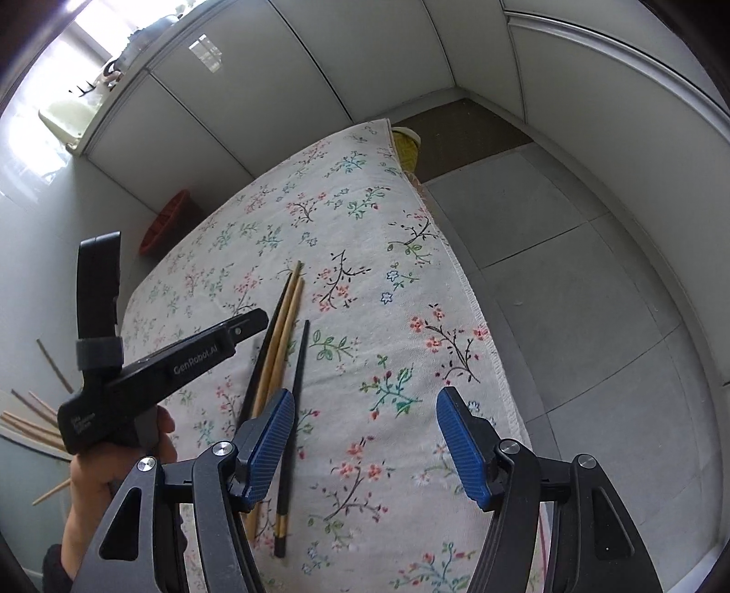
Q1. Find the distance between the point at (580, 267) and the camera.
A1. Roughly 17 in.

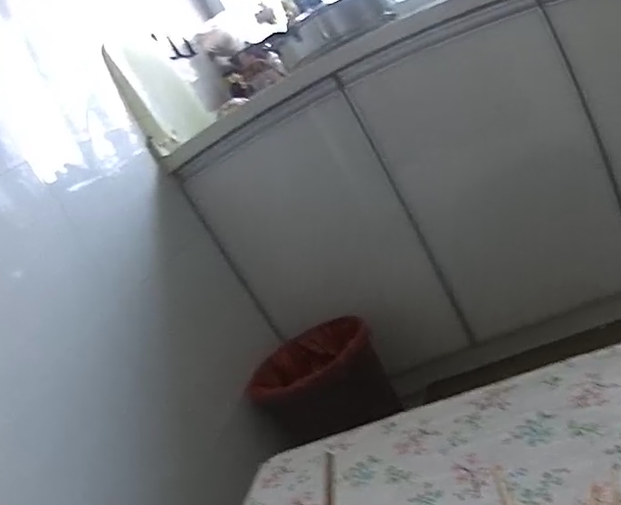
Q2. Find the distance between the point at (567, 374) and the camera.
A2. Roughly 21 in.

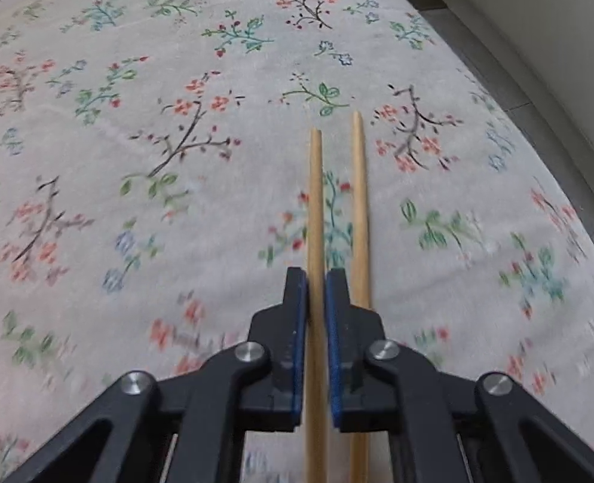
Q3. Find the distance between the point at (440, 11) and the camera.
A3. Roughly 27 in.

